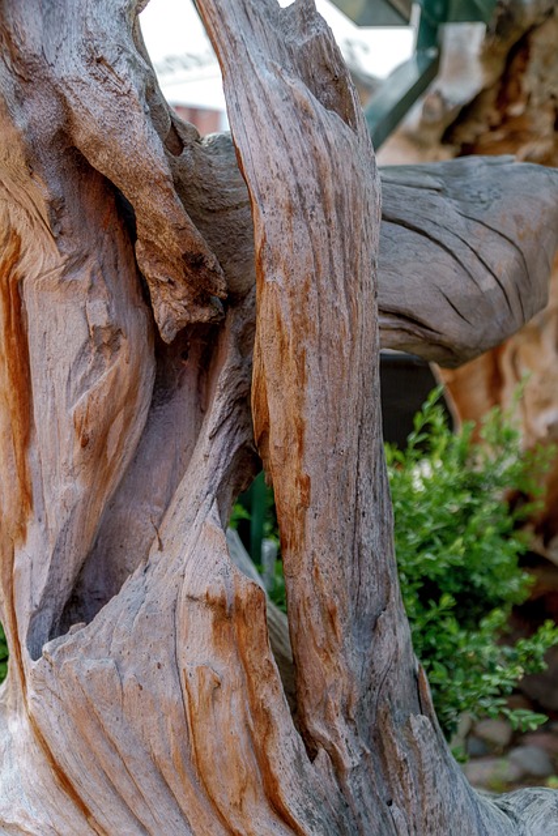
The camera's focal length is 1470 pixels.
### Estimate the camera's range to the stone at [493, 772].
[A] 1.43 m [B] 2.74 m
[B]

### Estimate the camera's range to the spot at [179, 591].
[A] 0.76 m [B] 1.62 m [C] 3.45 m
[B]

### Estimate the camera's range to the spot at [481, 655].
[A] 4.52 m [B] 2.10 m [C] 9.73 m [D] 20.94 m
[B]

### Estimate the camera's range to the spot at [340, 140].
[A] 1.64 m [B] 0.96 m [C] 0.56 m [D] 0.33 m
[A]

### Estimate the camera's range to the spot at [99, 16].
[A] 0.92 m [B] 2.90 m [C] 1.63 m [D] 5.14 m
[C]

### Could you tell me how far apart the stone at [493, 772] and the spot at [179, 591] really are?
[A] 2.49 m [B] 1.32 m
[B]

